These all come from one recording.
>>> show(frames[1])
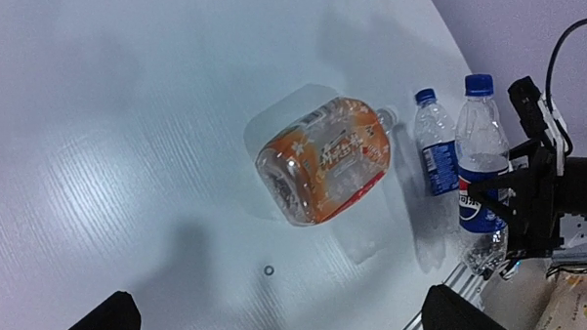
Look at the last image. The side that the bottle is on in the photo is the right.
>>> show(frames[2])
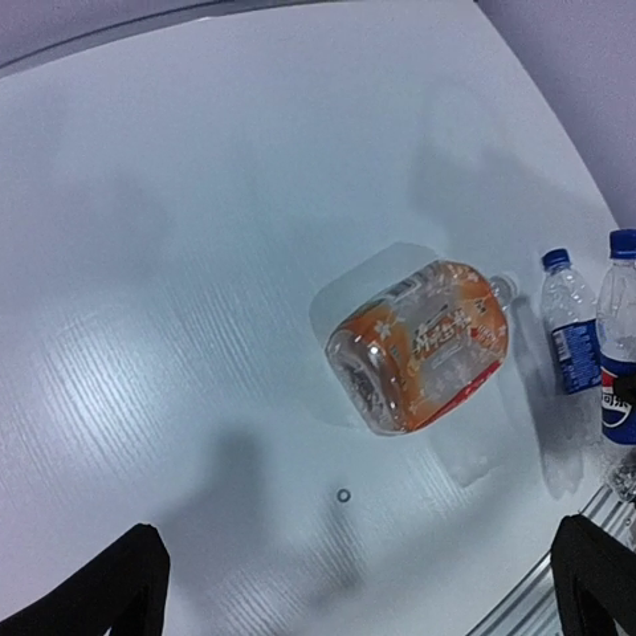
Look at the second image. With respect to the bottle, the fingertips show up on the left side of the frame.
